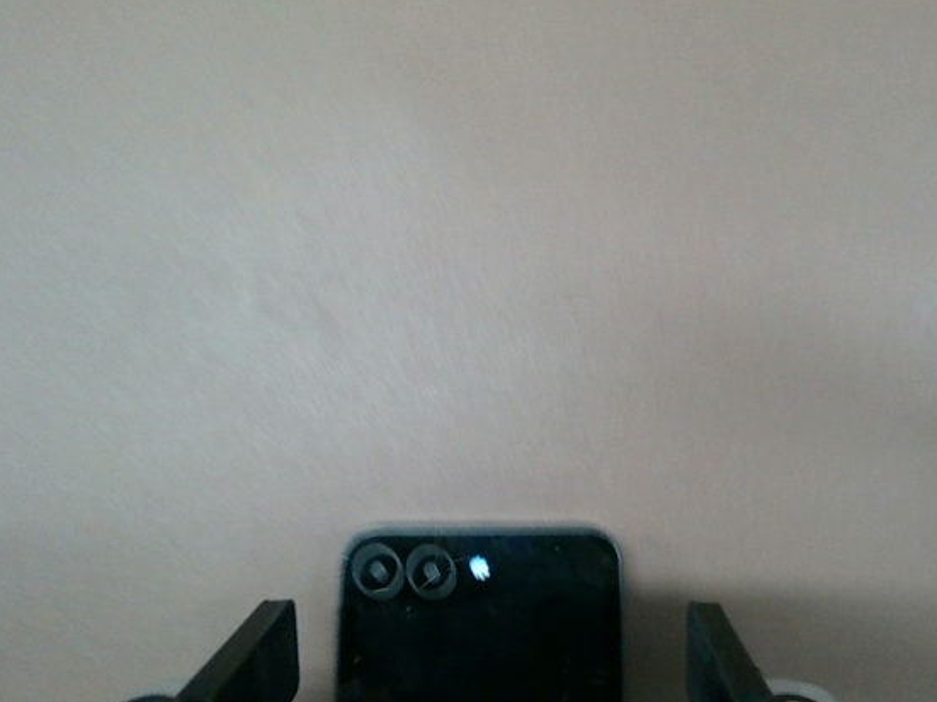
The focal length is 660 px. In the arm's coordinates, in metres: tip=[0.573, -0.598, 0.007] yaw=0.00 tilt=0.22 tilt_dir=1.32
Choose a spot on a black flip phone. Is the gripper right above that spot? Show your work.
Black flip phone: pixel (480, 650)
Going straight down, the gripper lands at: (493, 610)
Offset right in the picture: about -0.003 m
Offset up in the picture: about -0.010 m
Picture right, in the arm's axes = (cos(yaw), sin(yaw)) = (cos(0.00), sin(0.00)) = (1.000, 0.000)
Picture up, in the arm's axes = (-sin(yaw), cos(yaw)) = (0.000, 1.000)
Move = offset right * picture right + offset up * picture up = -0.003 * (1.000, 0.000) + (-0.010) * (0.000, 1.000) = (-0.003, -0.010) m
Goal = tip + move = (0.573, -0.598) + (-0.003, -0.010) = (0.570, -0.608) m
Distance to move = sqrt((-0.003)^2 + (-0.010)^2) = 0.010 m
Lined up (within 0.02 m)? 0.010 < 0.02, so yes
